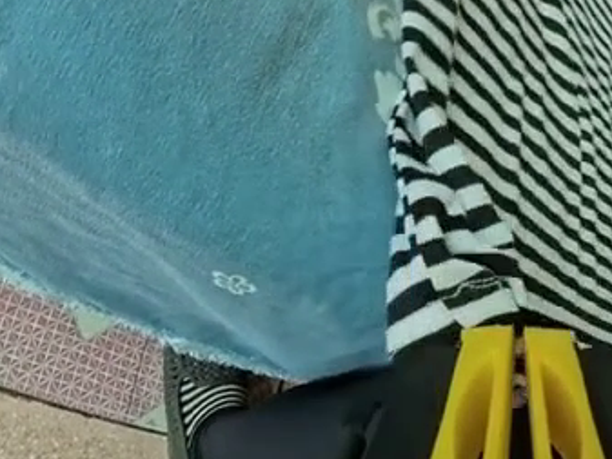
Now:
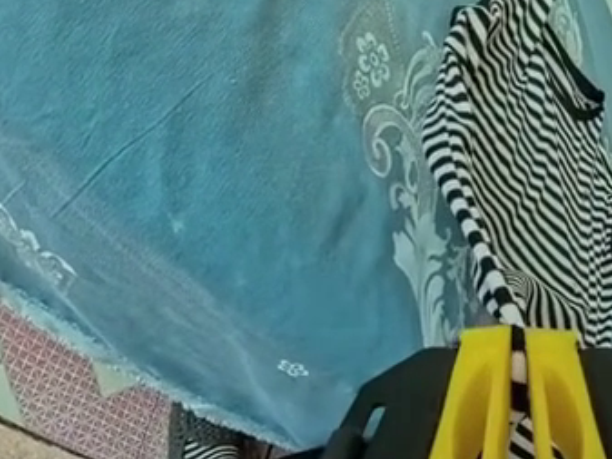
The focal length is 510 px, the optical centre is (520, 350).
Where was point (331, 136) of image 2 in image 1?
out of view
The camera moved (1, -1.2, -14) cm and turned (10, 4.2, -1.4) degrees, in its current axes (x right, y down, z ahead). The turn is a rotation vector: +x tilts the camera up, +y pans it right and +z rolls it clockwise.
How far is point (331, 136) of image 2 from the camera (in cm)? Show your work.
Match in image 1: out of view, so can't triangulate
Estimated depth: about 32.7 cm
